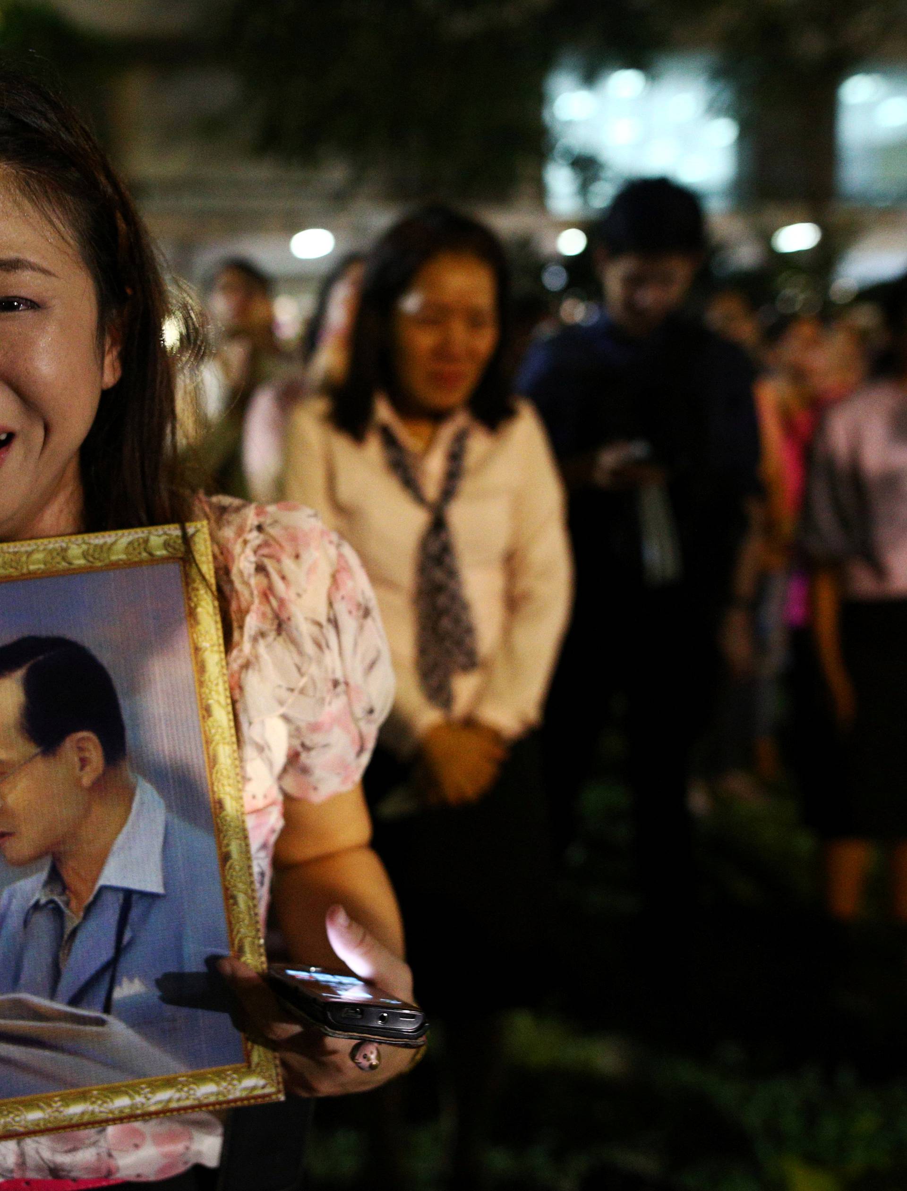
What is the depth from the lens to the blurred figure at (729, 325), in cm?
533.6
